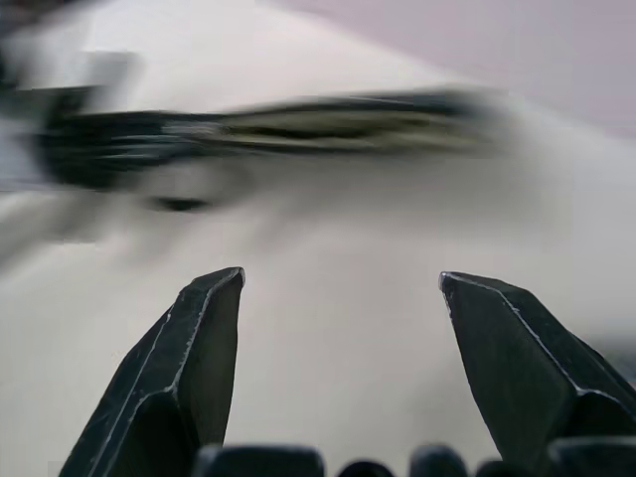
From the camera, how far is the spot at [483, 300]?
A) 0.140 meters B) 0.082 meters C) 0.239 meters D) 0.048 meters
B
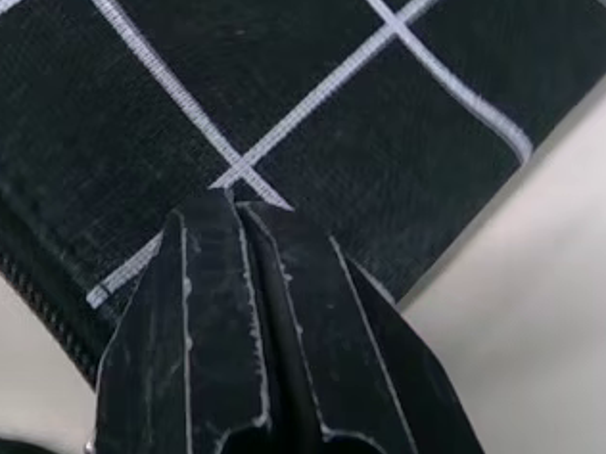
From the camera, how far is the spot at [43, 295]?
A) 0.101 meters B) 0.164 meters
A
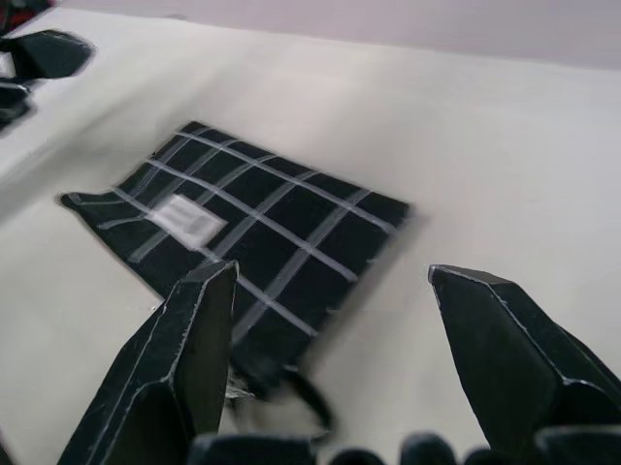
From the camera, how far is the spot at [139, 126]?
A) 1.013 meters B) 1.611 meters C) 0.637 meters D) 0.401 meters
D
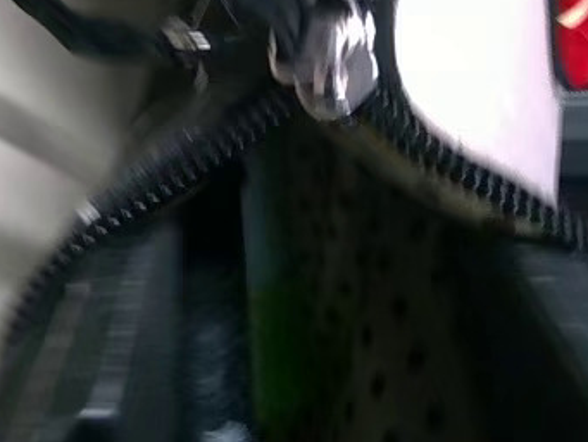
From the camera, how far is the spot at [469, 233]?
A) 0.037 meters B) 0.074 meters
B
